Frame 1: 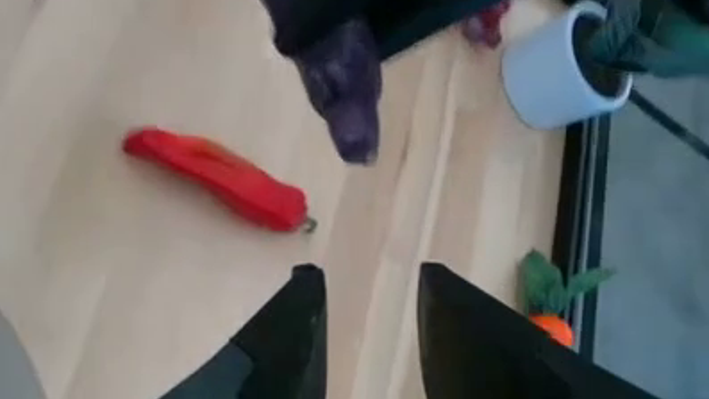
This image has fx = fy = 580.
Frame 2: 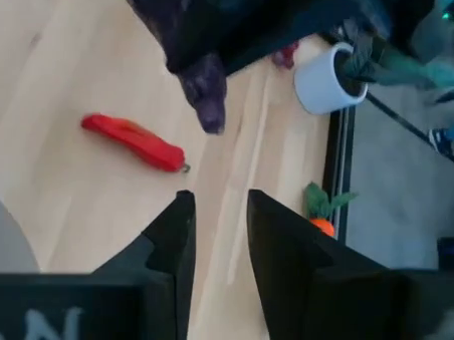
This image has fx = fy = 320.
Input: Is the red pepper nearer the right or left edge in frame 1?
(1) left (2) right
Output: 1
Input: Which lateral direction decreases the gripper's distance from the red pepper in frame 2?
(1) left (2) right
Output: 1
